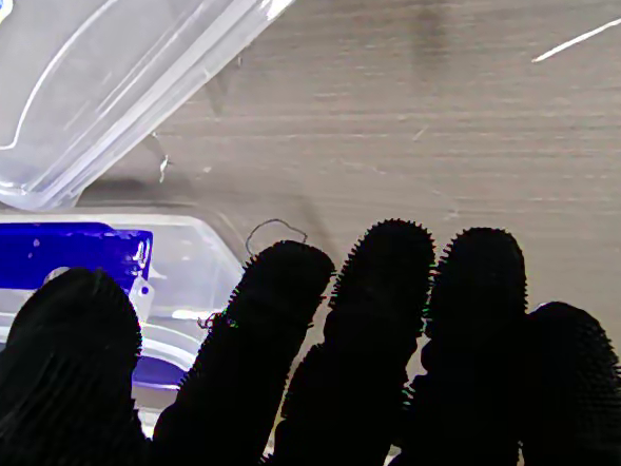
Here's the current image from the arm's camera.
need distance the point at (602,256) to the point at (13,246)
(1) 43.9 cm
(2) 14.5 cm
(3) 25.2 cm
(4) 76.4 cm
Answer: 3
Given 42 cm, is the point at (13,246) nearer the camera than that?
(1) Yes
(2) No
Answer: 1
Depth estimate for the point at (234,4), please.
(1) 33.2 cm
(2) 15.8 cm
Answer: 2
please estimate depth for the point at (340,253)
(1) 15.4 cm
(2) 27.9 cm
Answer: 2
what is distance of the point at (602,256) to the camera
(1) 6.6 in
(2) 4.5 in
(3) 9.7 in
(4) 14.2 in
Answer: 3
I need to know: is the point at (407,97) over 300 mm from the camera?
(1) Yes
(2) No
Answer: 2
